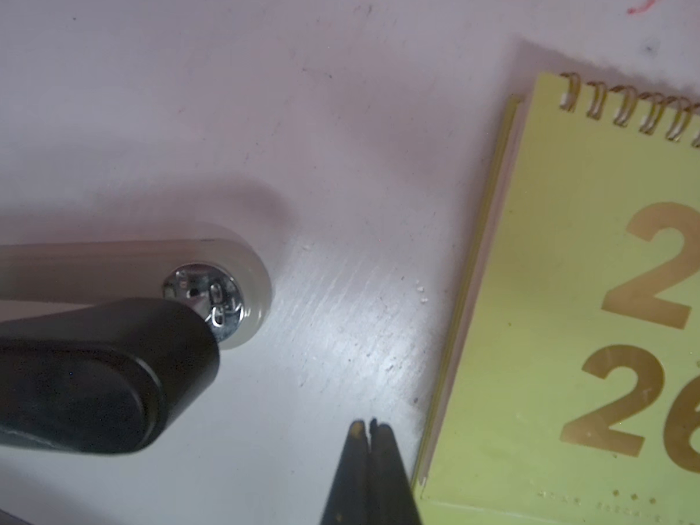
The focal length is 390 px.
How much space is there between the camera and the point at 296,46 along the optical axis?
116 millimetres

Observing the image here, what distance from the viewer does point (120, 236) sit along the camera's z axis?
13.7 cm

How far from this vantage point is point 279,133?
124 mm

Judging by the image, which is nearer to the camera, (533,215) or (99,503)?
(533,215)

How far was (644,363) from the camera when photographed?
4.90 inches

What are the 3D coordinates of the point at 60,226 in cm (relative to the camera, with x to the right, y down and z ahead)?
(-9.9, -1.2, 13.6)

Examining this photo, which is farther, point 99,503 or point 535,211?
point 99,503

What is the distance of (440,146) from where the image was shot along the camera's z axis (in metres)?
0.123

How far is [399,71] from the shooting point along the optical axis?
0.117m

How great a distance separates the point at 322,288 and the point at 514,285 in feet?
0.209

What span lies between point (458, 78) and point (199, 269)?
0.102m

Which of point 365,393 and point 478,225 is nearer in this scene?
point 478,225

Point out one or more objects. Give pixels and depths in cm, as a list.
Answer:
- yellow-green calendar [649,334]: 12.2 cm

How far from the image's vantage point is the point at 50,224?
13.6 centimetres

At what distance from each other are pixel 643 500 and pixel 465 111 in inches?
5.43

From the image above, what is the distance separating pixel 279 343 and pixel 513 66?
0.118 m

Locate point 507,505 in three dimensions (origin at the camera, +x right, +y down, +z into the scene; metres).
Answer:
(0.055, 0.079, 0.142)

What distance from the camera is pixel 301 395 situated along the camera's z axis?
0.504ft
